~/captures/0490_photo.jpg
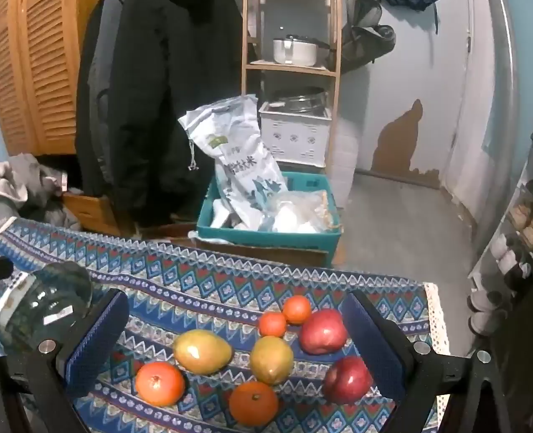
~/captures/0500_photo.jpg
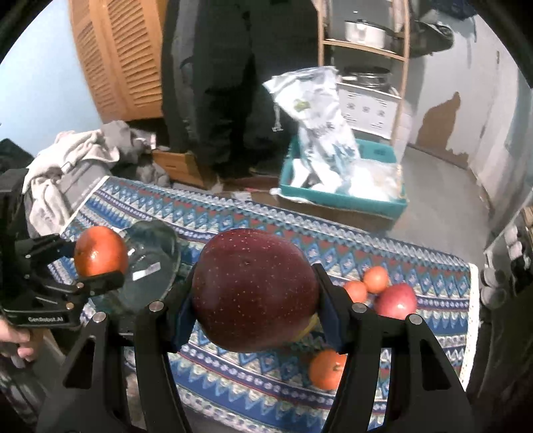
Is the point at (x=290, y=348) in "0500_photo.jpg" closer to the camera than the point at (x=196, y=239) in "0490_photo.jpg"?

Yes

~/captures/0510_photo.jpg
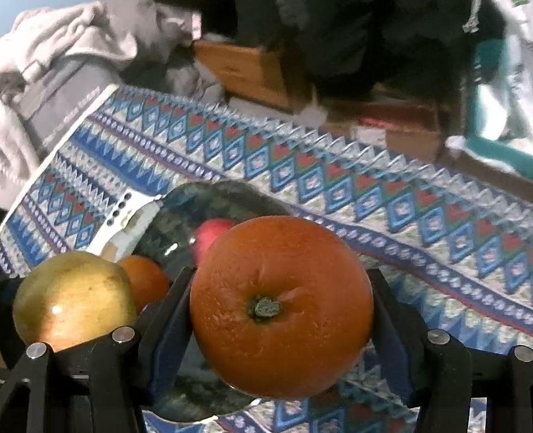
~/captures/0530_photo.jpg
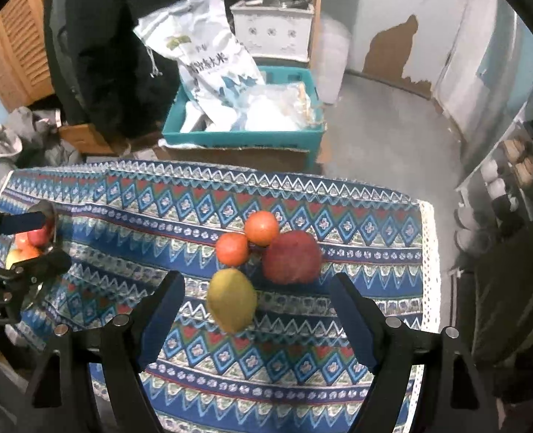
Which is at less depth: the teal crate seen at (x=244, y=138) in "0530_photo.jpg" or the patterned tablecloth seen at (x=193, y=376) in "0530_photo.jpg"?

patterned tablecloth

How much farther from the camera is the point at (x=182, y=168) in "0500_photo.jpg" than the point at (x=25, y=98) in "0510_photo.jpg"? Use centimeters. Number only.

54.8

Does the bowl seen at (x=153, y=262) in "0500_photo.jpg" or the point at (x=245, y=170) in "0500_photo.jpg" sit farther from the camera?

point at (x=245, y=170) in "0500_photo.jpg"

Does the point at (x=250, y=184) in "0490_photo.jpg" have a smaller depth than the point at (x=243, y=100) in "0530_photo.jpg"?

No

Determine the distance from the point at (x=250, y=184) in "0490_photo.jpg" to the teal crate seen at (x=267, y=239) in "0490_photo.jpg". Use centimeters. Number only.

14.8

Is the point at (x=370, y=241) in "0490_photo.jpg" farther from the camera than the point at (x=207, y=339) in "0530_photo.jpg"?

Yes

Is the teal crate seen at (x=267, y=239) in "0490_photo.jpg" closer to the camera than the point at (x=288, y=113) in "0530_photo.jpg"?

No

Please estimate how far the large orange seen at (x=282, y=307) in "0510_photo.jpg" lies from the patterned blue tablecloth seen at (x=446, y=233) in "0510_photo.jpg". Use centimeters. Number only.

25.2

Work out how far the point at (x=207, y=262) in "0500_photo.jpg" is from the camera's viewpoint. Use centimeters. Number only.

8.9

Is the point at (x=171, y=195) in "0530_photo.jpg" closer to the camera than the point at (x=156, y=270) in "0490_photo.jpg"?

Yes

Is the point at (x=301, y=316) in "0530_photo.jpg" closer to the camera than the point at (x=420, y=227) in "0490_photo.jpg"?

Yes

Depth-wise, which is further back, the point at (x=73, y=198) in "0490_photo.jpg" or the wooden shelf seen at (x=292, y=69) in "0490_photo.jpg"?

point at (x=73, y=198) in "0490_photo.jpg"

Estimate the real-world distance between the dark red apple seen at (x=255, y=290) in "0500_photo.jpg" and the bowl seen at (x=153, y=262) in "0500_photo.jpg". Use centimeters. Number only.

39.4

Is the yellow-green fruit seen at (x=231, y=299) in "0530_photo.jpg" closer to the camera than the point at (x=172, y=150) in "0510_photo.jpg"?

Yes

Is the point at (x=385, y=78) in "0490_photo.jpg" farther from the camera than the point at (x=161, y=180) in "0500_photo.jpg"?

Yes

